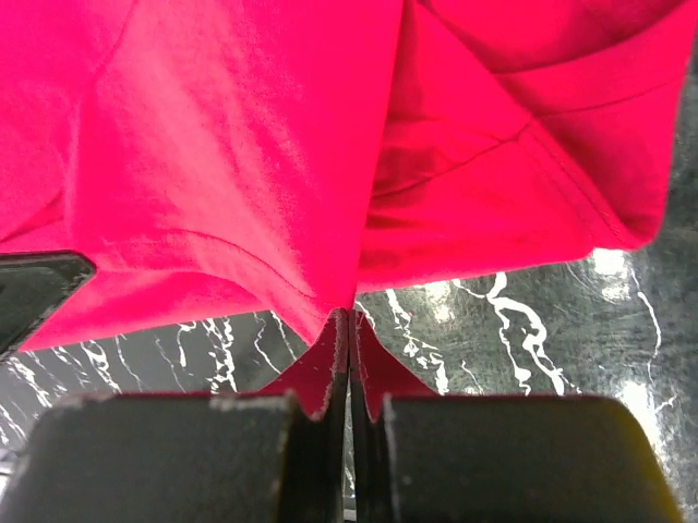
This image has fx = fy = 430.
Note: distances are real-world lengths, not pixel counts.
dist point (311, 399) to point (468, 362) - 5.8 inches
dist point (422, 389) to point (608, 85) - 4.3 inches
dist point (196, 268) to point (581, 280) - 7.2 inches
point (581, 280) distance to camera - 6.6 inches
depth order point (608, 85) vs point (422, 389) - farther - point (608, 85)
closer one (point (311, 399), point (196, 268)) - point (311, 399)
